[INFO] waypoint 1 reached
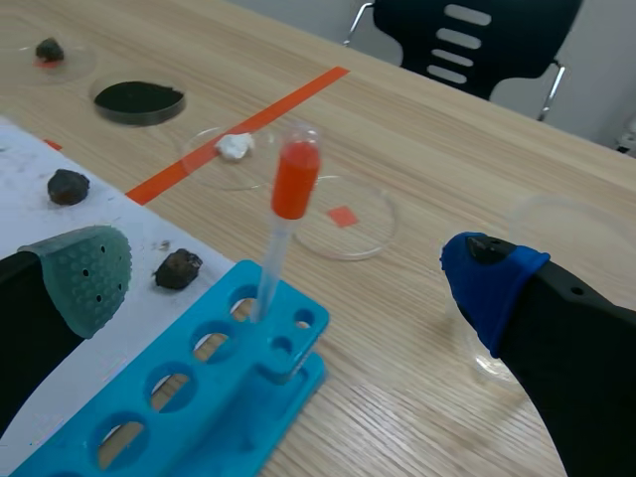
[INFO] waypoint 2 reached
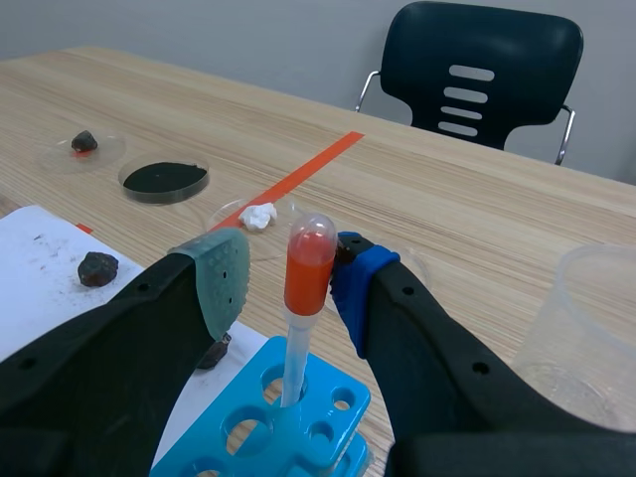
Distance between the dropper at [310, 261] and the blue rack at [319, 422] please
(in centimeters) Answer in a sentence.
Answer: The estimated distance from the blue rack at [319, 422] to the dropper at [310, 261] is 8.0 centimetres.
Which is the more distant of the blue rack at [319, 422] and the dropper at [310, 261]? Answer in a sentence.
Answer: Comparing the dropper at [310, 261] and the blue rack at [319, 422], the more distant object is the blue rack.
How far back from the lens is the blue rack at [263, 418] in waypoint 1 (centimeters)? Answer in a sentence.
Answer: From the look of it, the blue rack at [263, 418] in waypoint 1 is 19.1 centimetres from the camera.
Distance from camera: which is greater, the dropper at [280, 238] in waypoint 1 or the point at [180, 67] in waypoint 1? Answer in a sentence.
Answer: Between the dropper at [280, 238] in waypoint 1 and the point at [180, 67] in waypoint 1, the more distant from the lens is the point at [180, 67] in waypoint 1.
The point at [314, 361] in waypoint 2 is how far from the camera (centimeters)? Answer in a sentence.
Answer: From the lens, the point at [314, 361] in waypoint 2 is about 16.3 centimetres away.
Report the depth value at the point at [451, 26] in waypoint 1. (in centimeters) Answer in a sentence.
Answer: The photo places the point at [451, 26] in waypoint 1 at a depth of 94.2 centimetres.
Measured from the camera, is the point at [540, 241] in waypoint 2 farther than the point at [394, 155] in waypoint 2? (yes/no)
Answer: no
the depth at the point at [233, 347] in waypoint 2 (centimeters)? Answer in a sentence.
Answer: From the look of it, the point at [233, 347] in waypoint 2 is 25.0 centimetres from the camera.
